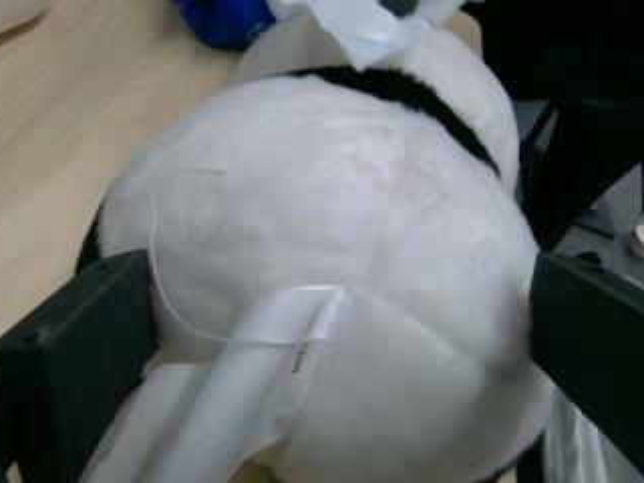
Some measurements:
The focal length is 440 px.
Prompt: what depth is the plush at column 327, row 202 at
Roughly is fine. Write numbers in words.
Response: One hundred eight millimetres

Prompt: distance camera the sewn label at column 290, row 335
Roughly is fine. Write numbers in words.
Response: Eighty-three millimetres

Prompt: Taking depth into account, what's the distance between the plush at column 327, row 202 and the sewn label at column 290, row 335? Roughly is fine. Write numbers in words.
Response: Thirty-eight millimetres

Prompt: Tell me how far it is between the point at column 598, row 355 and the point at column 592, row 268. Roughly is fine. Write numbers in words.
Response: Seventeen millimetres

Prompt: Along the viewing direction, how far away is the point at column 361, row 162? Roughly is fine. Write numbers in words.
Response: One hundred sixteen millimetres

